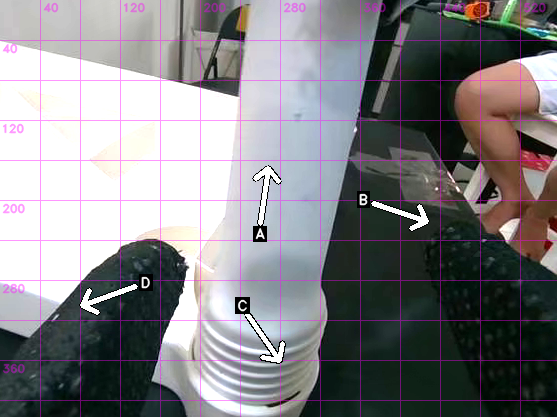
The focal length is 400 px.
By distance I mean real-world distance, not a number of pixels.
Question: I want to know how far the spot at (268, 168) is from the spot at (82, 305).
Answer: About 7.3 cm.

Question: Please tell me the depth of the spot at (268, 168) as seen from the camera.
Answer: About 12.5 cm.

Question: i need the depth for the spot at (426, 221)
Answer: About 41.8 cm.

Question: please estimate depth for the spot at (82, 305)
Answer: About 6.5 cm.

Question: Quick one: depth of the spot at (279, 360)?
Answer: About 15.4 cm.

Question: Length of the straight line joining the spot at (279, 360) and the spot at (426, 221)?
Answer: About 31.0 cm.

